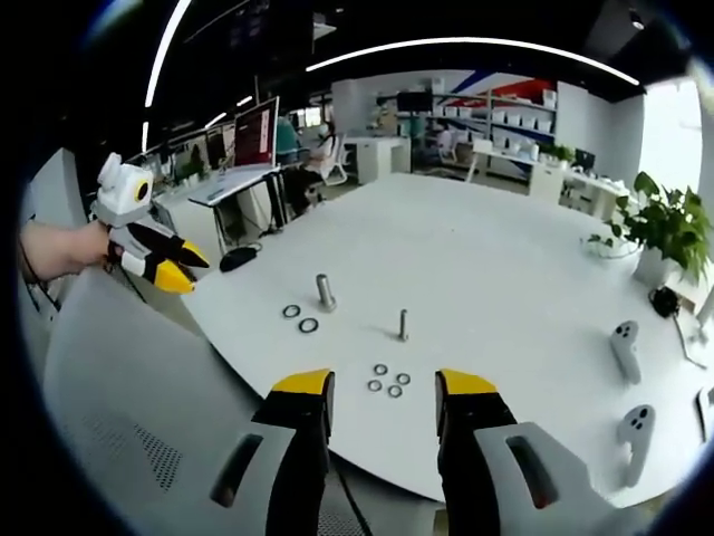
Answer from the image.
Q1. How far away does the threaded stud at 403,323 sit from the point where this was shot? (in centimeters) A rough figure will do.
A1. About 32 cm.

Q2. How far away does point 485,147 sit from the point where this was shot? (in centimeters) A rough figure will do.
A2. About 229 cm.

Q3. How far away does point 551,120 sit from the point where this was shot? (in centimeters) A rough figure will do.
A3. About 299 cm.

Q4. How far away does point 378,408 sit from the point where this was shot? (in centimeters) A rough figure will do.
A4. About 25 cm.

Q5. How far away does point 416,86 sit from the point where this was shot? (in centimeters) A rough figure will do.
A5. About 421 cm.

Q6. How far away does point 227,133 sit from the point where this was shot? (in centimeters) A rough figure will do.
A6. About 367 cm.

